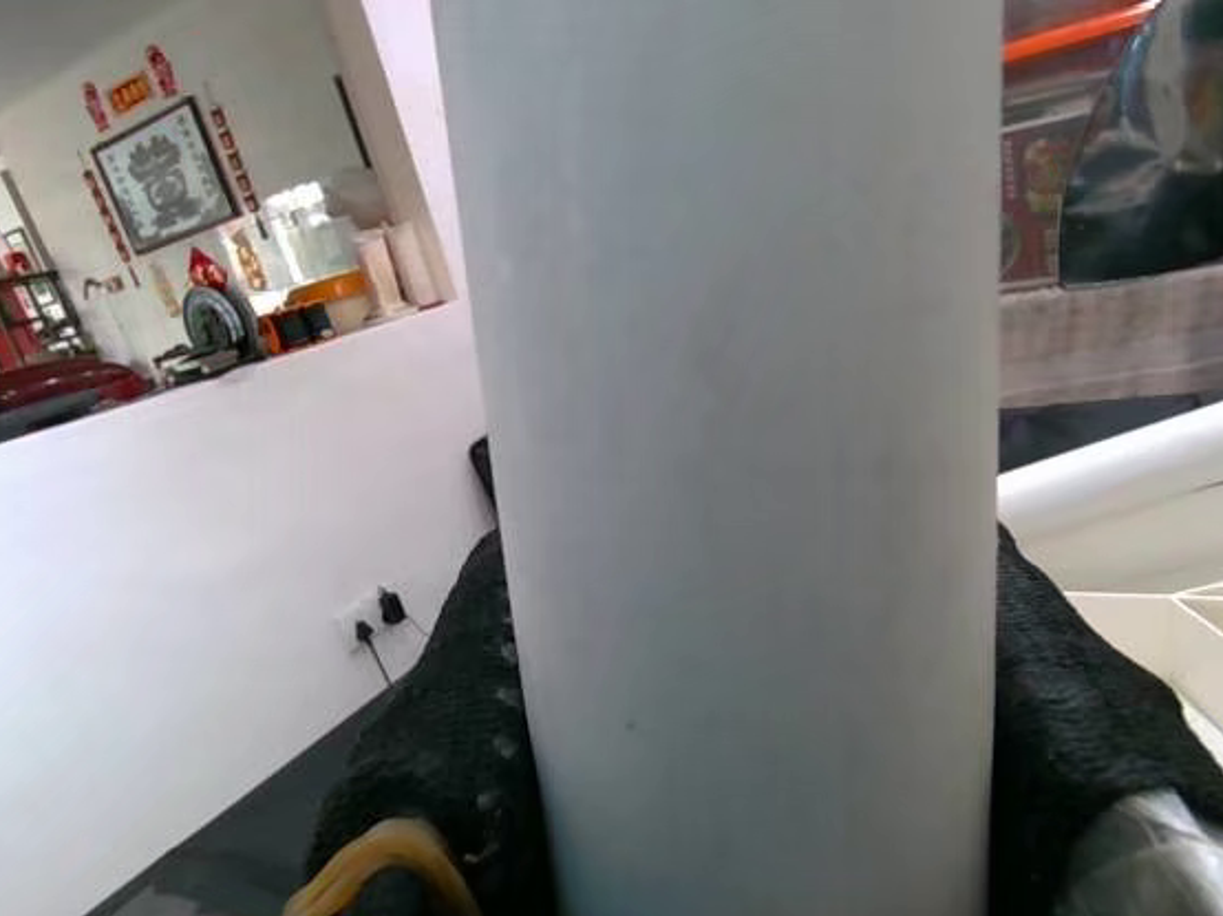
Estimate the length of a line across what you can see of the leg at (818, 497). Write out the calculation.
Actual size ≈ 3.3 cm
Edges: (502, 497), (994, 497)
Size in pixels = 994 - 502 = 492 px
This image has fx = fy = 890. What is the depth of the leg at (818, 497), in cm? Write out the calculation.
Distance from the camera = focal length × actual size / size in pixels = 890 × 3.3 / 492 = 6.0 cm
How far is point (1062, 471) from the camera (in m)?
0.396
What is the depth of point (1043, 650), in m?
0.065
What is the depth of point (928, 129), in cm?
6.2
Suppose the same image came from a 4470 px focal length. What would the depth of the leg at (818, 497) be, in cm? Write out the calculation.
Distance from the camera = focal length × actual size / size in pixels = 4470 × 3.3 / 492 = 30.0 cm
